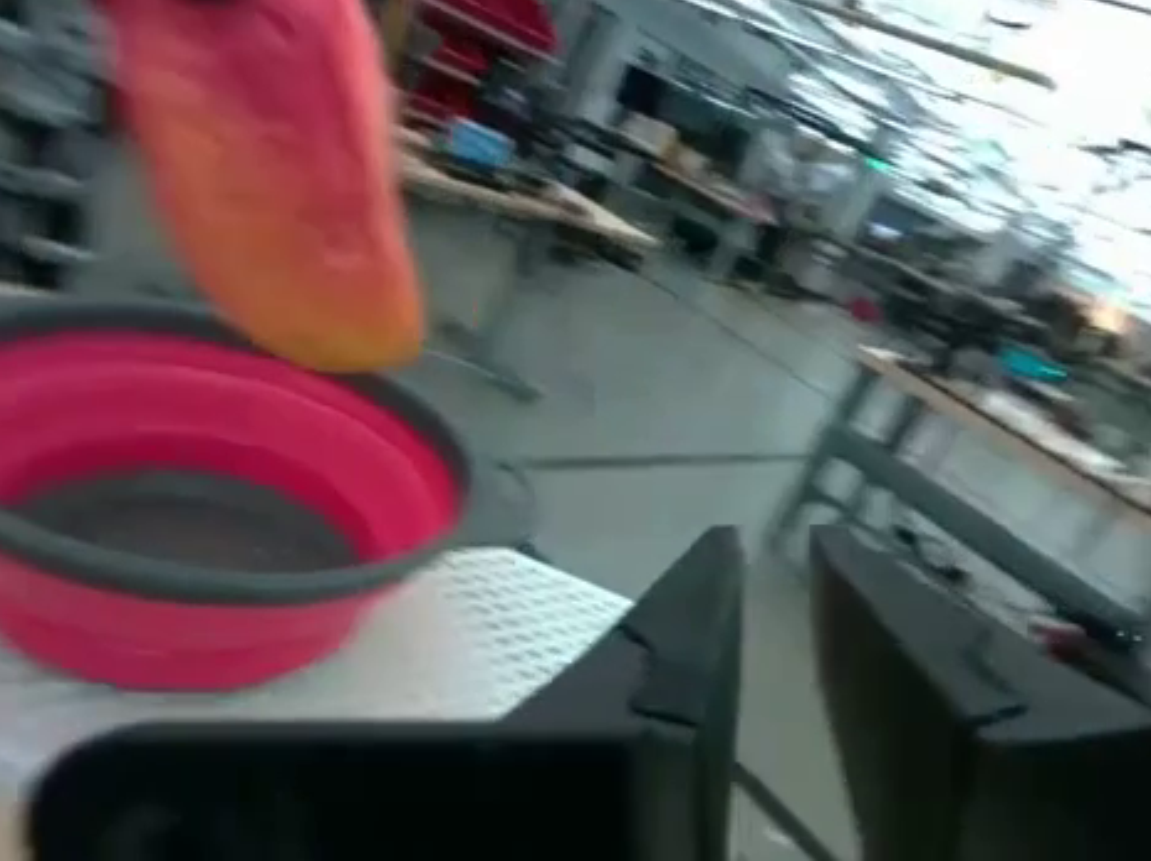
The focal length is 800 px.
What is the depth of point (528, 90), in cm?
487.6
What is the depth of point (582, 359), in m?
3.90
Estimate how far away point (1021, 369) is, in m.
2.96
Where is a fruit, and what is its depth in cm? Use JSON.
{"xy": [271, 181], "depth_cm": 18.4}
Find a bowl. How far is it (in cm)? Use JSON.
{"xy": [172, 505], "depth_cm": 35.5}
